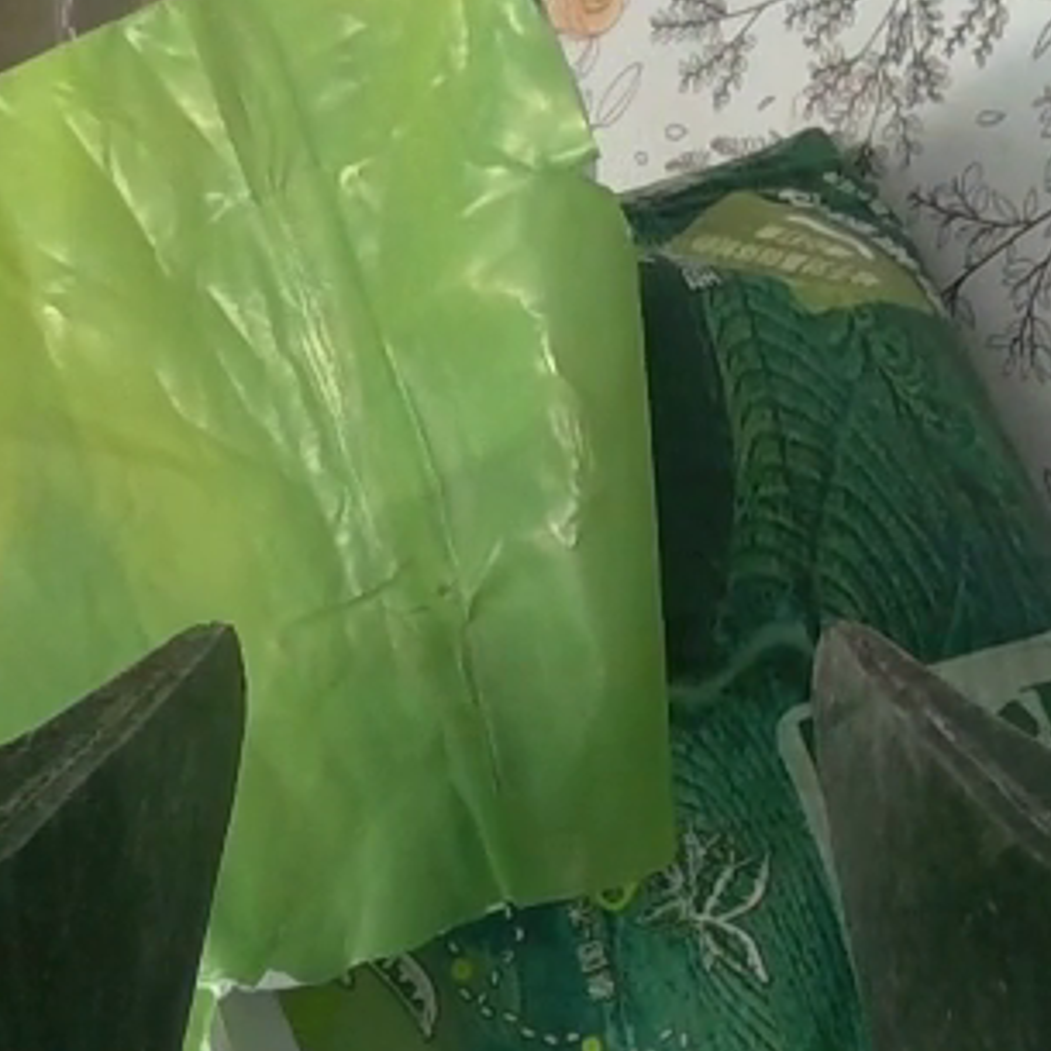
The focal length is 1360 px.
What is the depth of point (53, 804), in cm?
9.4
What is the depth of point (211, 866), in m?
0.14
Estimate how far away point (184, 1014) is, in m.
0.13
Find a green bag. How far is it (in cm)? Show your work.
Pixel: (232, 315)
Opposite edges: (89, 35), (381, 955)
Size in pixels = √((381 - 89)² + (955 - 35)²) = 965 px
Real size ≈ 12.8 cm
Depth = focal length × real size / size in pixels = 1360 × 12.8 / 965 = 18.0 cm
